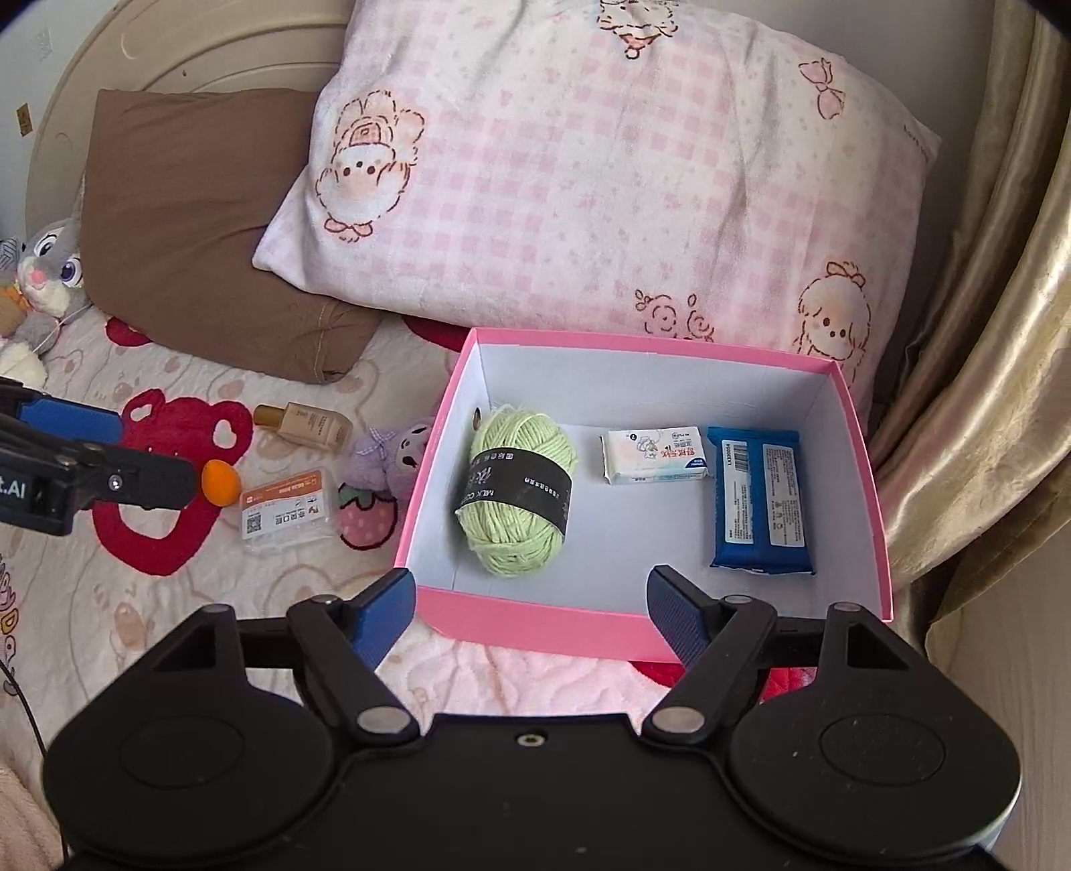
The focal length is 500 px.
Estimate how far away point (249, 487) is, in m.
0.423
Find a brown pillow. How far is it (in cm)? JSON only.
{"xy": [201, 222], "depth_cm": 44.9}
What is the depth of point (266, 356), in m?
0.480
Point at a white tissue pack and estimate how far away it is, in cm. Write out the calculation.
Location: (656, 456)
Opposite edges: (603, 458), (704, 452)
Size in pixels = sqrt((704 - 603)^2 + (458 - 452)^2) = 101 px
Real size: about 8.3 cm
Distance from the camera = focal length * real size / size in pixels = 500 * 8.3 / 101 = 41.1 cm
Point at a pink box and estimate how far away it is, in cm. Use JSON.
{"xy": [643, 352], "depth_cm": 35.3}
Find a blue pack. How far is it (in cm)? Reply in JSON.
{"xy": [760, 500], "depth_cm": 35.8}
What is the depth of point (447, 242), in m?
0.409
